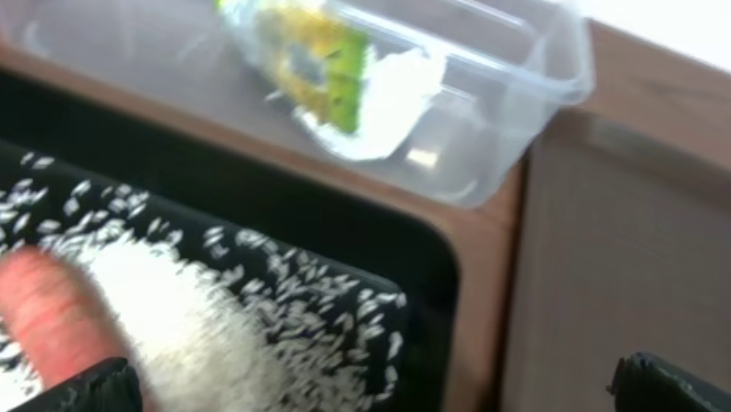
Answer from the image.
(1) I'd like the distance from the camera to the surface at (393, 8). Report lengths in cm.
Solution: 33.8cm
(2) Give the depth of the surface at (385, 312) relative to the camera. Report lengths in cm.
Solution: 23.8cm
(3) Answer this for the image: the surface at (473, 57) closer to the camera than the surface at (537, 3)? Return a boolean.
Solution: True
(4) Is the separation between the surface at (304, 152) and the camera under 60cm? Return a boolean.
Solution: True
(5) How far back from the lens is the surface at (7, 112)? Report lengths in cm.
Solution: 23.6cm
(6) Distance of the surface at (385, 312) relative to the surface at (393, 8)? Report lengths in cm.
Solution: 20.7cm
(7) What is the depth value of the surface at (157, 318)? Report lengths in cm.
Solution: 20.8cm
